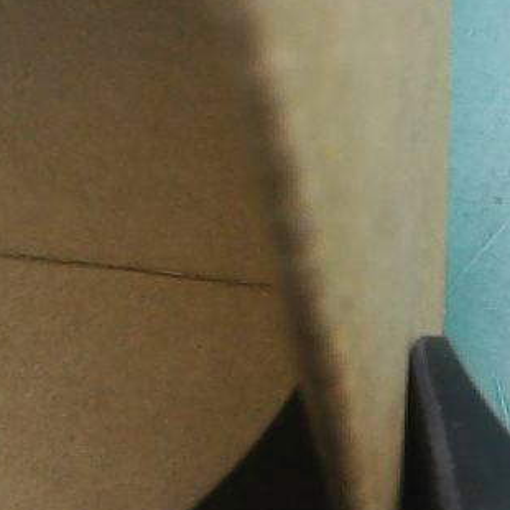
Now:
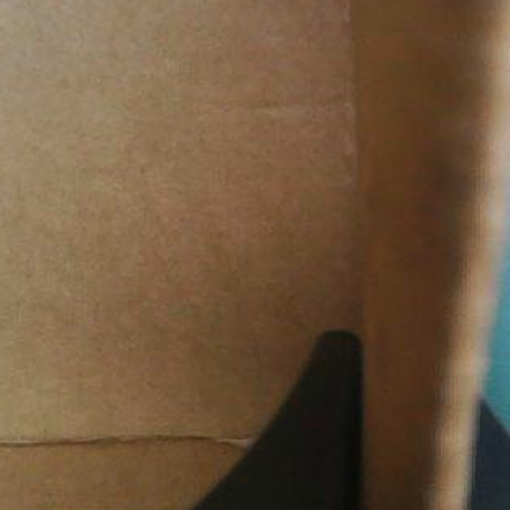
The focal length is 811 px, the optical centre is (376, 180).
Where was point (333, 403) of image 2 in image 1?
on the gripper
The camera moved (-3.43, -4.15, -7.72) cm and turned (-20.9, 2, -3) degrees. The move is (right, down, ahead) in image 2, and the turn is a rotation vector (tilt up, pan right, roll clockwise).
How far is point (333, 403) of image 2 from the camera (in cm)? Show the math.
Match in image 1: it moves with the camera, so can't triangulate
Depth by eye ≈ 9.6 cm
